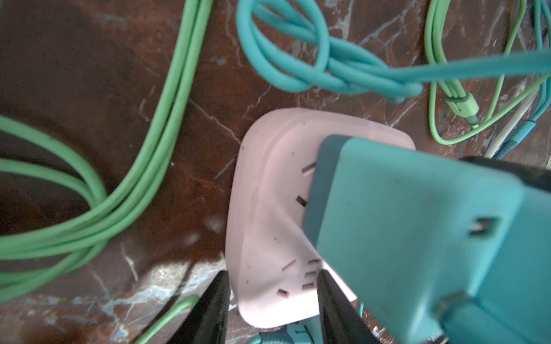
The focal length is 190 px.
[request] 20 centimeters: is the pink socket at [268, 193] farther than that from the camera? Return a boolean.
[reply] False
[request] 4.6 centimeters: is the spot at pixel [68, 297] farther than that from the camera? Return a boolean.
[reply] True
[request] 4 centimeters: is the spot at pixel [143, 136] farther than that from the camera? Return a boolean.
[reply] True
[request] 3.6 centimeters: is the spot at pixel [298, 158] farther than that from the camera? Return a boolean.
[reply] True
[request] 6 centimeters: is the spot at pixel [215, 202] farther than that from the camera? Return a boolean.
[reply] True
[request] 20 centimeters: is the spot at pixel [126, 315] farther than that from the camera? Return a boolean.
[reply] False
